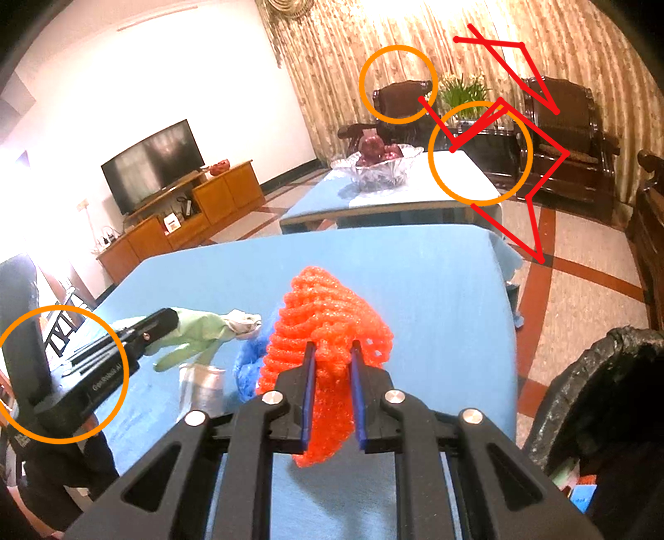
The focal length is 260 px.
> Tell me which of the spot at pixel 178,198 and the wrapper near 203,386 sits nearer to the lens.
The wrapper near 203,386
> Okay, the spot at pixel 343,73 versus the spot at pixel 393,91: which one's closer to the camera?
The spot at pixel 393,91
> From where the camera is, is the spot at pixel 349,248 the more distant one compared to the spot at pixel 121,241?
No
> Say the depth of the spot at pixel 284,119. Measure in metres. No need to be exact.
Roughly 3.2 m
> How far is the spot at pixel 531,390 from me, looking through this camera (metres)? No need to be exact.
Roughly 0.5 m
